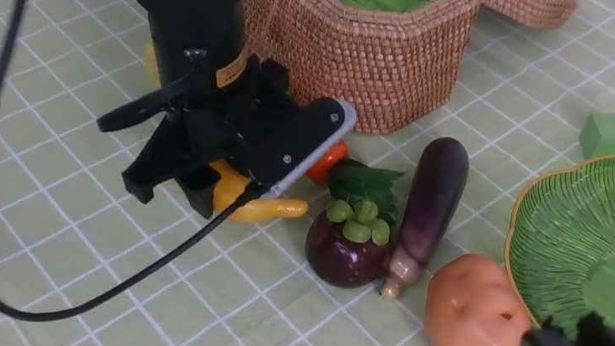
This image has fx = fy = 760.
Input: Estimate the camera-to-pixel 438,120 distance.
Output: Maybe 731 millimetres.
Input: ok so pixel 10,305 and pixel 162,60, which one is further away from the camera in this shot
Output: Pixel 10,305 is further.
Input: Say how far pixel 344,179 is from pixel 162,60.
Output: It comes to 212 millimetres.
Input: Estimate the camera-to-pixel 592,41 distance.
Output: About 841 millimetres.
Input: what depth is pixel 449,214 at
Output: Roughly 610 millimetres from the viewpoint.
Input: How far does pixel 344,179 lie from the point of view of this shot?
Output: Somewhere near 620 millimetres.
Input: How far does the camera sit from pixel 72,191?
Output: I'd say 627 millimetres.
